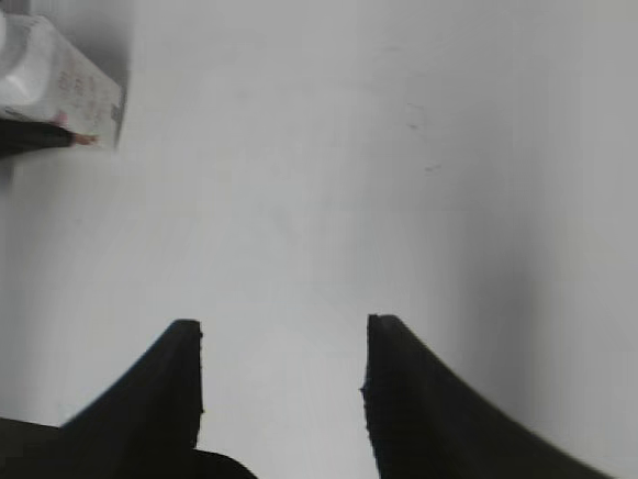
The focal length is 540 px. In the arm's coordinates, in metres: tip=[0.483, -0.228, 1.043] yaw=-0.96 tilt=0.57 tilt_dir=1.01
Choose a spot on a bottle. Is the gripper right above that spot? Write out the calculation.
Bottle: pixel (44, 71)
Spot straight below the gripper: (366, 313)
Offset right in the image ≈ -0.181 m
Offset up in the image ≈ 0.146 m
Image right, in the arm's axes = (cos(yaw), sin(yaw)) = (cos(-0.96), sin(-0.96)) = (0.574, -0.819)
Image up, in the arm's axes = (-sin(yaw), cos(yaw)) = (0.819, 0.574)
Move = offset right × image right + offset up × image up = -0.181 × (0.574, -0.819) + 0.146 × (0.819, 0.574) = (0.016, 0.232) m
New position = tip + move = (0.483, -0.228) + (0.016, 0.232) = (0.499, 0.004) m
Distance to move = √(0.016² + 0.232²) = 0.233 m
Lined up (within 0.02 m)? 0.233 ≥ 0.02, so no
